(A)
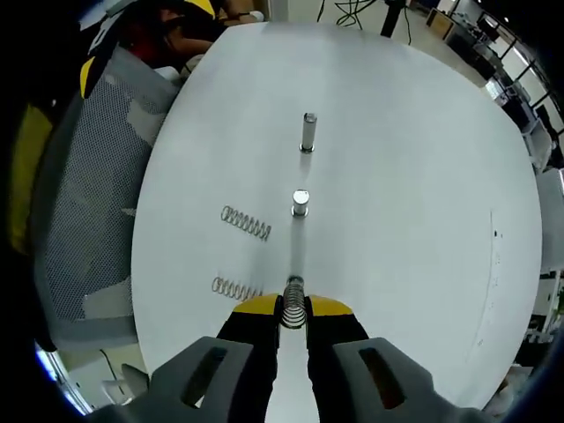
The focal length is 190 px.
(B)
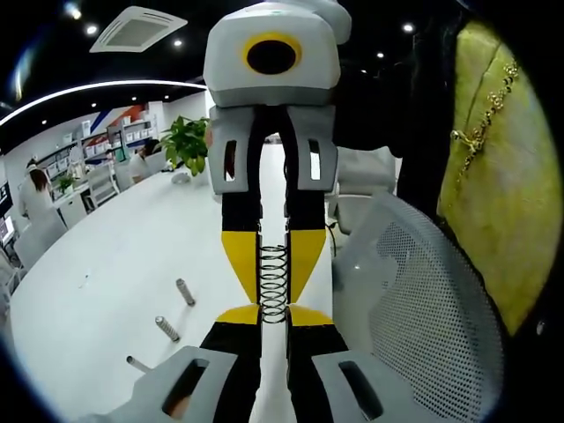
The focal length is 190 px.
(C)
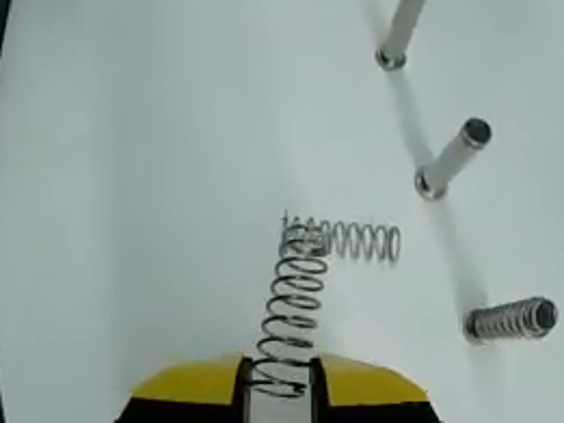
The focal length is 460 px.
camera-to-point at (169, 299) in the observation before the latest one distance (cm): 27.1
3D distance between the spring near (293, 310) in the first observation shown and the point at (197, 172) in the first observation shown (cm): 18.5
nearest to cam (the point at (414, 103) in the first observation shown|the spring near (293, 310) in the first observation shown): spring near (293, 310) in the first observation shown
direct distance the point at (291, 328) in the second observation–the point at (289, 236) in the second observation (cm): 5.0
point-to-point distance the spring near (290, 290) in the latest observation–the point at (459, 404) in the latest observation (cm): 9.6
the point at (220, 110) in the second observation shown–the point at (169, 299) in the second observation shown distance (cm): 31.5
